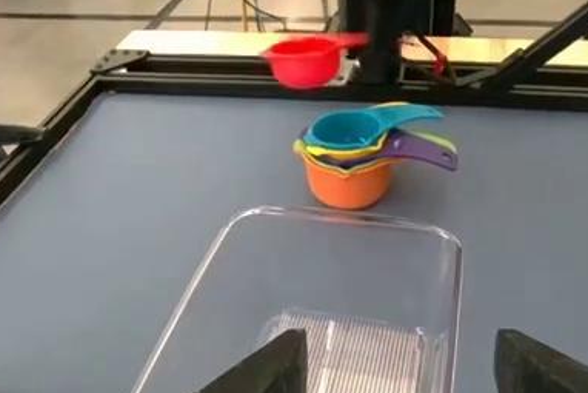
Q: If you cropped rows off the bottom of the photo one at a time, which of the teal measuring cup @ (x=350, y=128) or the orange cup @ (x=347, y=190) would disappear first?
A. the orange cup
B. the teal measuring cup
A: A
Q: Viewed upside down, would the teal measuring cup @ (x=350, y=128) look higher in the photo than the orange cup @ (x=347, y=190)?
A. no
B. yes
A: A
